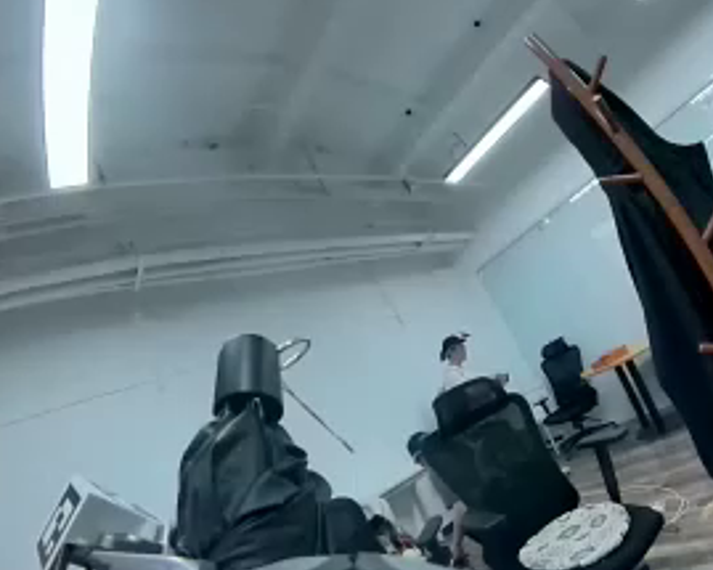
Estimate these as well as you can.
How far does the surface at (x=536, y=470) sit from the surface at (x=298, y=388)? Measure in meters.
around 2.27 metres
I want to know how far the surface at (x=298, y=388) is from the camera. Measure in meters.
around 3.30 metres
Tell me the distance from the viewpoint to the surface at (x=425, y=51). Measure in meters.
around 3.46 metres
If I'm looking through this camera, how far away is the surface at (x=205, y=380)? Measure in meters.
around 2.94 metres
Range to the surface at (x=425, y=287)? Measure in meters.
around 4.69 metres
